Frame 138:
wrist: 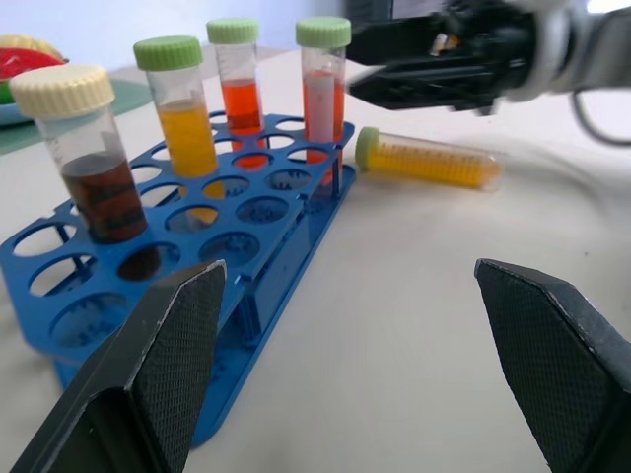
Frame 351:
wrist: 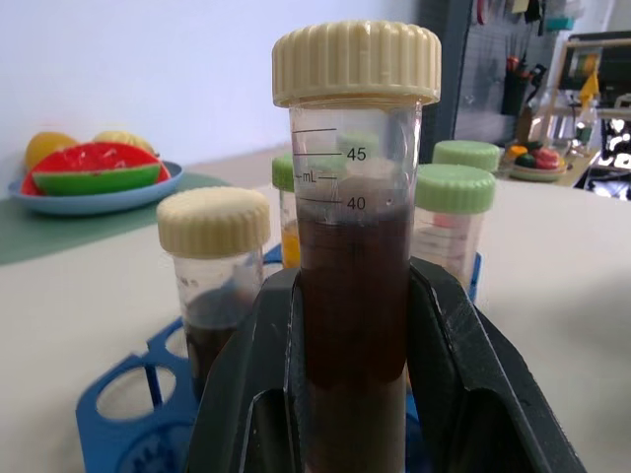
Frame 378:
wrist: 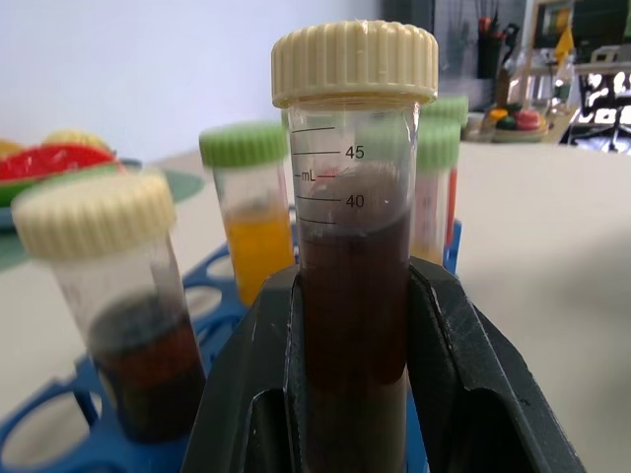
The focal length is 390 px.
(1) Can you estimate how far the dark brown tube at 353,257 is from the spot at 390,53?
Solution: 3.7 centimetres.
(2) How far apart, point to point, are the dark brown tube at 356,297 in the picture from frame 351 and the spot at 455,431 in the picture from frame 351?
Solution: 2.9 centimetres.
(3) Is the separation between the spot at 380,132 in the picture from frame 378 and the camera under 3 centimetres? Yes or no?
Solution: No.
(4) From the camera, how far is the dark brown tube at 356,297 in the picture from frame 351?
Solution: 7.9 centimetres.
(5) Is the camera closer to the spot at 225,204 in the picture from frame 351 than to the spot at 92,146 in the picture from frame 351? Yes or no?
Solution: Yes.
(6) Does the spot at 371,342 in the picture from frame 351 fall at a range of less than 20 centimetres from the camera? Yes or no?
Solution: Yes.
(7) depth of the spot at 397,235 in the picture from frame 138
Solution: 25.9 centimetres.
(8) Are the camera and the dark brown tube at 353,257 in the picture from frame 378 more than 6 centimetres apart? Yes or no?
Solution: Yes.
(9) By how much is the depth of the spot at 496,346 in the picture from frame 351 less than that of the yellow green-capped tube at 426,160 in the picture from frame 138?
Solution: 24.8 centimetres.
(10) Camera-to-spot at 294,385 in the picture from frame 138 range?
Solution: 17.3 centimetres.
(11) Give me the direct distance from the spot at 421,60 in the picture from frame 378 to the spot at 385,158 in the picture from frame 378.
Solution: 1.9 centimetres.
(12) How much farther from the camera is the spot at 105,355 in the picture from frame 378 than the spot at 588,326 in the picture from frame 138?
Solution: 3.7 centimetres.
